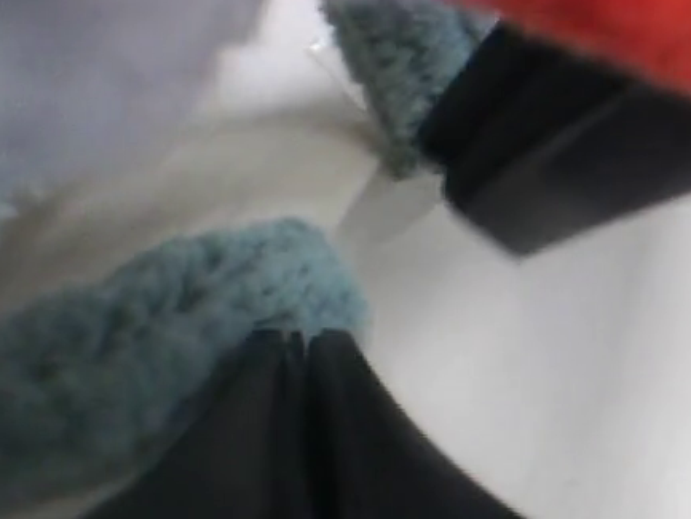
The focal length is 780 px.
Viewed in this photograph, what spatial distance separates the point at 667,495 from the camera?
177mm

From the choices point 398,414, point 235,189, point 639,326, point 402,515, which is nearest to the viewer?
point 402,515

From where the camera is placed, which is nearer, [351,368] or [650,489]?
[351,368]

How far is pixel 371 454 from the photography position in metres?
0.08

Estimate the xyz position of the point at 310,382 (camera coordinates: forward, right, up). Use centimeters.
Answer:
(10.0, -0.4, -1.5)

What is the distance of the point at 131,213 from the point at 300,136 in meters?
0.04

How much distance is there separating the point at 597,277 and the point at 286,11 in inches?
3.82

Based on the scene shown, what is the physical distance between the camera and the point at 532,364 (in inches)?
6.87

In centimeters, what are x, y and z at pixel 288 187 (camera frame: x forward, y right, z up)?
(16.4, -1.2, 1.5)

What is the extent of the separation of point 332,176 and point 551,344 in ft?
0.20

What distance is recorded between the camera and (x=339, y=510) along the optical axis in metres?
0.07

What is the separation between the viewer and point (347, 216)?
0.551ft

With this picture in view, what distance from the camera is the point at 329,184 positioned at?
169mm

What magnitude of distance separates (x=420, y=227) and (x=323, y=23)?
0.179 feet

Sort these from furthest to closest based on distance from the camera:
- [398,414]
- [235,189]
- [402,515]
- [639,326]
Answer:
[639,326] > [235,189] > [398,414] > [402,515]

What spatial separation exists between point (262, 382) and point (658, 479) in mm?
117

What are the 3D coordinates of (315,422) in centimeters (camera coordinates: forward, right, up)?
(9.8, -0.4, -2.0)

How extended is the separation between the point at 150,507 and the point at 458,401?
0.10 meters

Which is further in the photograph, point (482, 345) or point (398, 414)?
point (482, 345)

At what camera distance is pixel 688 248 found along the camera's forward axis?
0.683 ft

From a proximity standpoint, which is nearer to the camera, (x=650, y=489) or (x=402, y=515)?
(x=402, y=515)

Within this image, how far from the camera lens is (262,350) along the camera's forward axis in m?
0.11

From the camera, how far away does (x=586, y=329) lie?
185 millimetres
